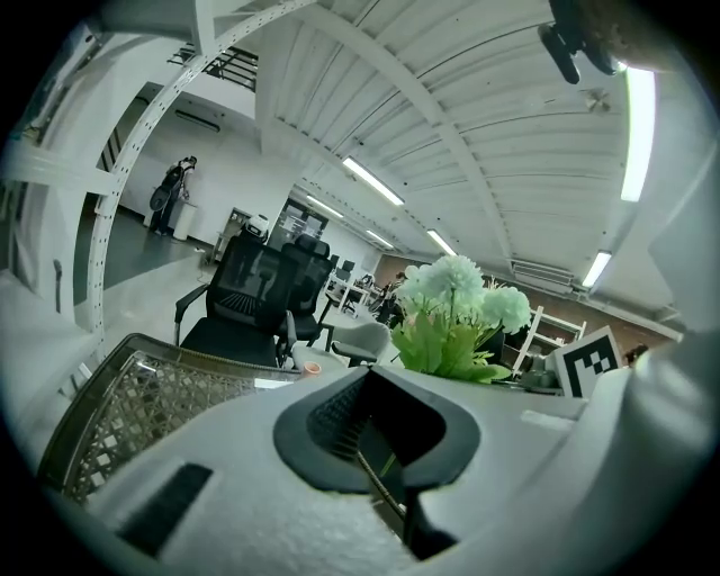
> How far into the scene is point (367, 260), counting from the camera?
Roughly 16.7 feet
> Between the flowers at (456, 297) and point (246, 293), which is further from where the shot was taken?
Point (246, 293)
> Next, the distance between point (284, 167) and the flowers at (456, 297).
Roughly 15.3 feet
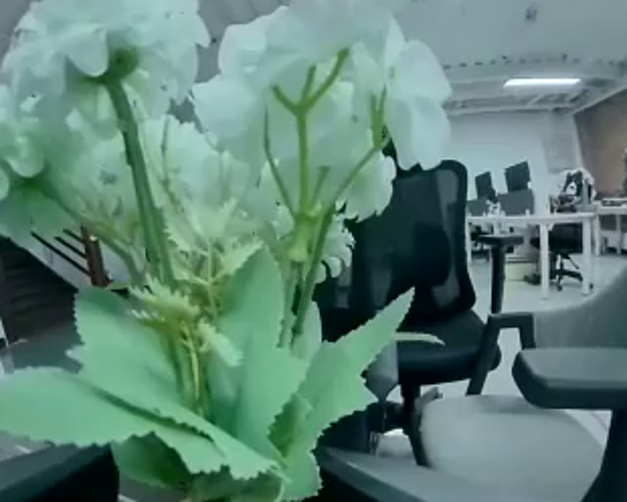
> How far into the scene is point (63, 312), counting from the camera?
Roughly 9.8 feet
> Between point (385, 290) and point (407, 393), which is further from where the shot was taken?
Point (385, 290)
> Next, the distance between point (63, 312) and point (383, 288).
Roughly 12.7 feet
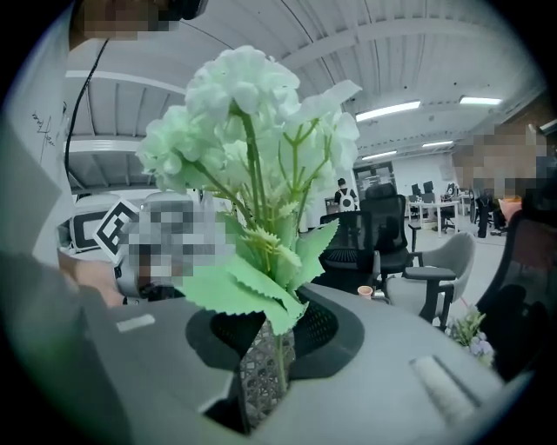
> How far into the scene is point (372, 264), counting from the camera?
Roughly 2.9 feet
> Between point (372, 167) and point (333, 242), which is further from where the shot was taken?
Point (372, 167)
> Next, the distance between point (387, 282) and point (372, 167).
Roughly 15.9 feet
